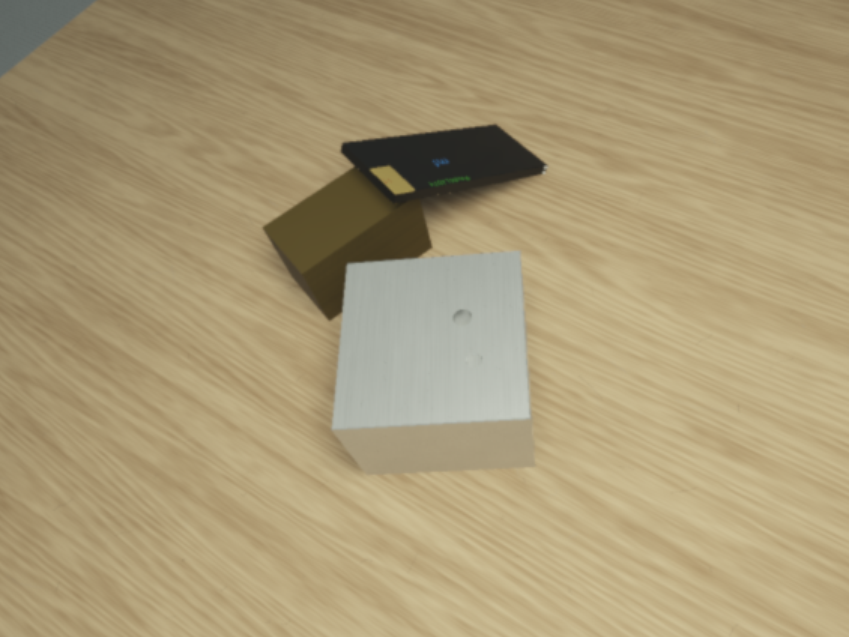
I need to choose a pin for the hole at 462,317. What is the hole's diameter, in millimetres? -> 9
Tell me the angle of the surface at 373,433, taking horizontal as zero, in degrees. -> 88
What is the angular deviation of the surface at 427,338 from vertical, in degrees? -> 90
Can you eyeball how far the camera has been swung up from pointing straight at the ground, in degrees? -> 32
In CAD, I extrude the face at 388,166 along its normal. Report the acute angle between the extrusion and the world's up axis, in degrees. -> 30
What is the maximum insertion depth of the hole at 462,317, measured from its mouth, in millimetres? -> 13
